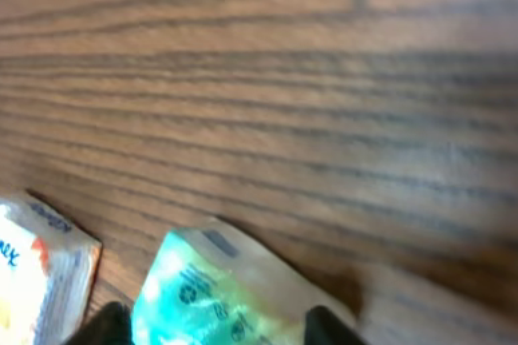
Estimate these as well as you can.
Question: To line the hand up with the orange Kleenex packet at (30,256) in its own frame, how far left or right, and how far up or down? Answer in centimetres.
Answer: left: 6.8 centimetres, down: 2.1 centimetres

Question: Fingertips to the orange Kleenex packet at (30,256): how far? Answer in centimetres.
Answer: ~8.9 centimetres

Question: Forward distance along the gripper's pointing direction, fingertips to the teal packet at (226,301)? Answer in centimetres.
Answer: ~1.3 centimetres

